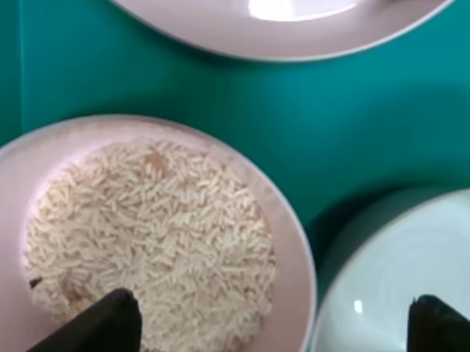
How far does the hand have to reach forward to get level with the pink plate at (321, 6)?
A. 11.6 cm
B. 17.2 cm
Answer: A
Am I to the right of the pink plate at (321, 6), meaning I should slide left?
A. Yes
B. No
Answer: B
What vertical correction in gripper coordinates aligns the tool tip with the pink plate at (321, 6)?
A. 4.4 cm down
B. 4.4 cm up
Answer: B
